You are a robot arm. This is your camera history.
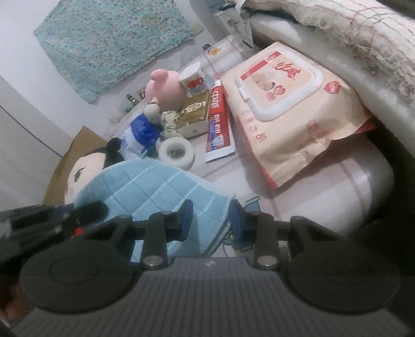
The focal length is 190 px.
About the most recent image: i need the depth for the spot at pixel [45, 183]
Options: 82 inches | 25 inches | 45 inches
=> 45 inches
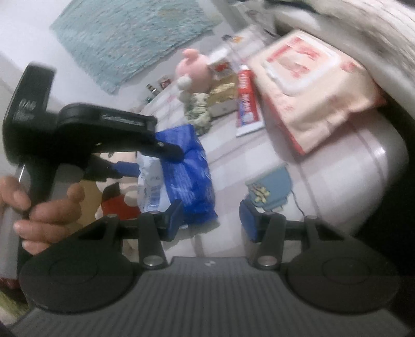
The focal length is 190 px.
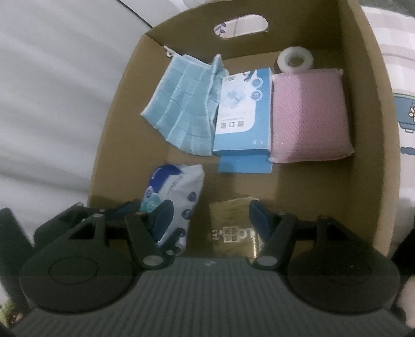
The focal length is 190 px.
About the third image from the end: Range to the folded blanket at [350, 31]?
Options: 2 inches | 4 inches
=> 4 inches
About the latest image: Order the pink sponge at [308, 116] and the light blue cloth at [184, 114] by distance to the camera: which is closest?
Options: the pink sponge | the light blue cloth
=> the pink sponge
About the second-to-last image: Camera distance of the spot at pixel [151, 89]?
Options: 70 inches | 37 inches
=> 70 inches
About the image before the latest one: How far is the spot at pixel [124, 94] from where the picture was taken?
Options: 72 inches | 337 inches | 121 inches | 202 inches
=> 72 inches
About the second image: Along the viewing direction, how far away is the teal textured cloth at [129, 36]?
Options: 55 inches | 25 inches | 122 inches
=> 55 inches
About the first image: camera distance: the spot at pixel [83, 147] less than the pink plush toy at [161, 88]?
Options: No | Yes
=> No
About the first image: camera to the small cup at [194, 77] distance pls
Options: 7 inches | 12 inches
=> 12 inches
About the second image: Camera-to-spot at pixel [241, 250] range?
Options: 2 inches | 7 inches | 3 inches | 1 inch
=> 7 inches
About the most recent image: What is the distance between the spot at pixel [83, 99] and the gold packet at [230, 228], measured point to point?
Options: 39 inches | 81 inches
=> 39 inches
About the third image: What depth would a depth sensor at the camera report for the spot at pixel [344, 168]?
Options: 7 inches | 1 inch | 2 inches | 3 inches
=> 7 inches
